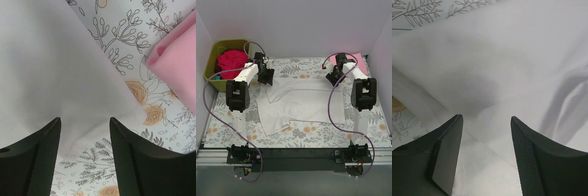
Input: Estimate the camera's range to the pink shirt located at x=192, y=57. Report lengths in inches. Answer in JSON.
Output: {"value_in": 4.9}
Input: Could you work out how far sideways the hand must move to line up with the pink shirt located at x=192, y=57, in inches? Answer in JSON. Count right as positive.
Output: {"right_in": 3.3}
